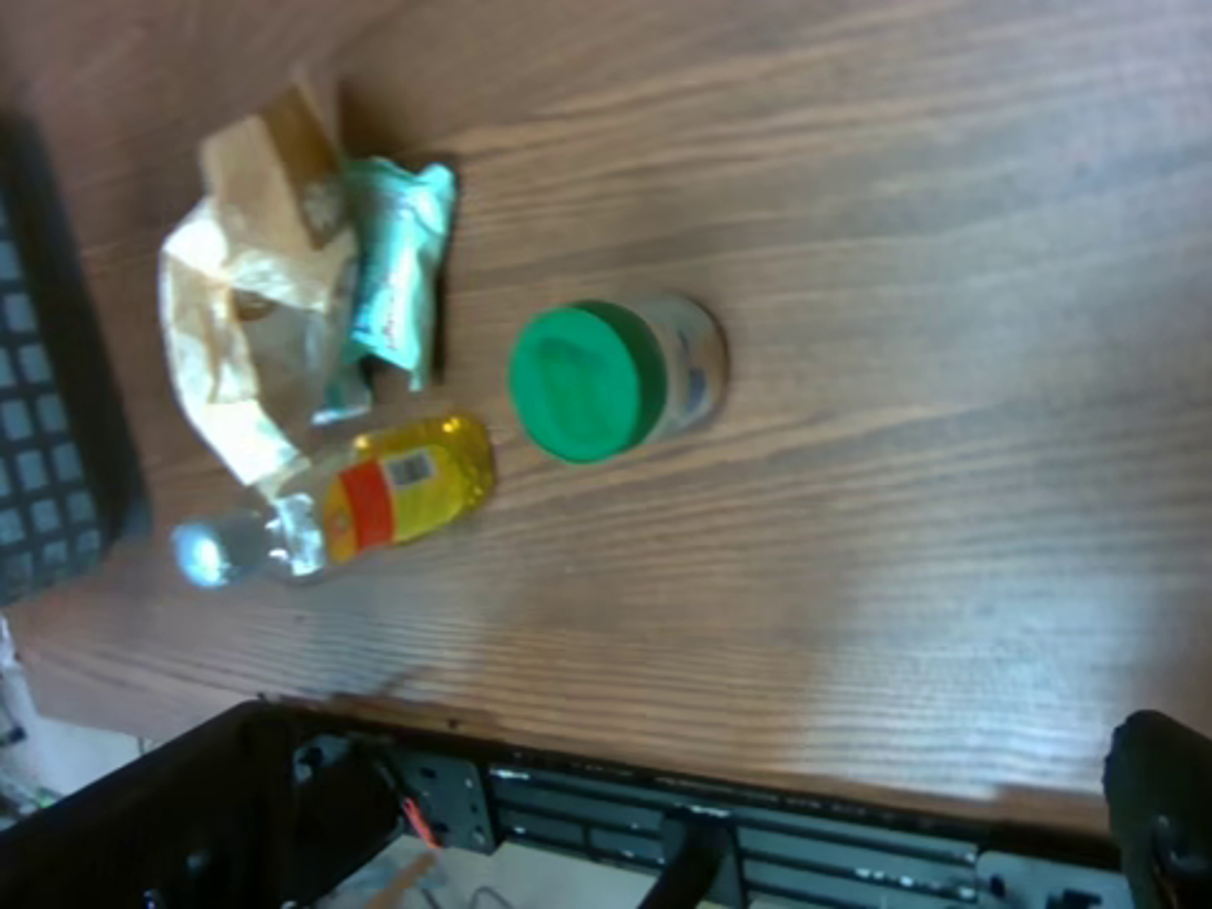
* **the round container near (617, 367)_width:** 6.0 cm
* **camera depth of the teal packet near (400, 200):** 42.7 cm
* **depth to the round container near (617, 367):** 32.2 cm
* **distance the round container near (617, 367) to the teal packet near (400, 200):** 19.2 cm
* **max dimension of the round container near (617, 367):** 9.8 cm
